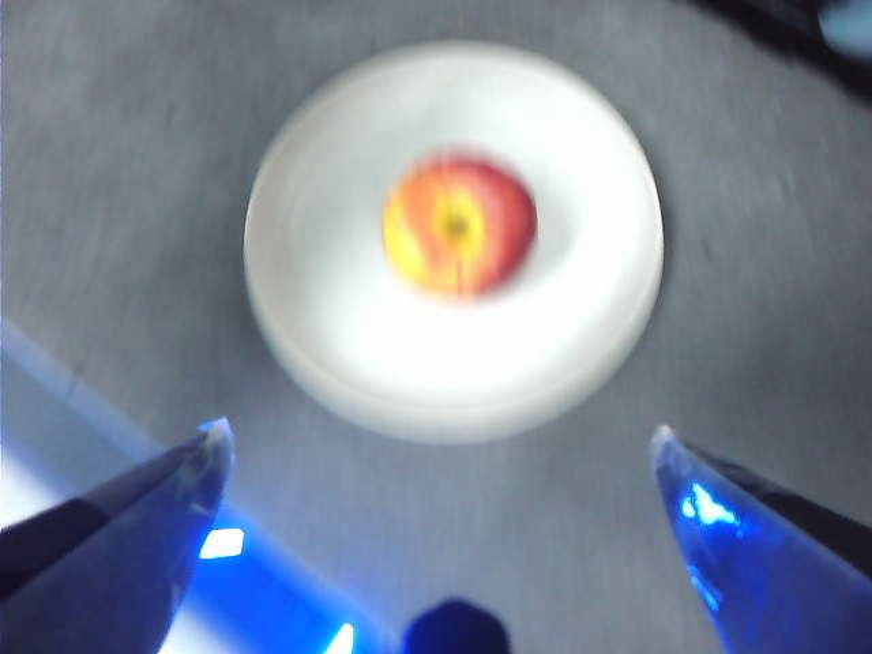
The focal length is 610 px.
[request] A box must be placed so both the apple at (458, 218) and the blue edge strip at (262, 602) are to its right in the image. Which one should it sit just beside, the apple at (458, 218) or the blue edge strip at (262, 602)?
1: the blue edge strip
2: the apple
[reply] 1: the blue edge strip
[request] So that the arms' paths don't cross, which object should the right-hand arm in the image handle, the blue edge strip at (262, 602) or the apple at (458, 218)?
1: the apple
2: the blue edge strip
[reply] 1: the apple
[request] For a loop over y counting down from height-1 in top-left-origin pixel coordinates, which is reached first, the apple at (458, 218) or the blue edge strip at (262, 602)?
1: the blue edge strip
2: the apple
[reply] 1: the blue edge strip
